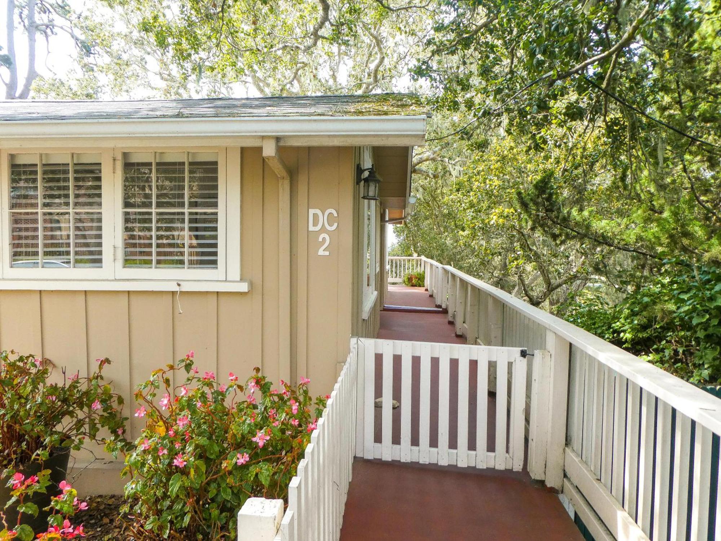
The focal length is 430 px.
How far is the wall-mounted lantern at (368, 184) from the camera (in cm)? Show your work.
Opposite edges: (373, 165), (372, 200)
Physical size: about 29.1 cm
Apparent size = sqrt((373 - 372)^2 + (200 - 165)^2) = 35 px
Distance = focal length * physical size / apparent size = 430 * 29.1 / 35 = 357.5 cm
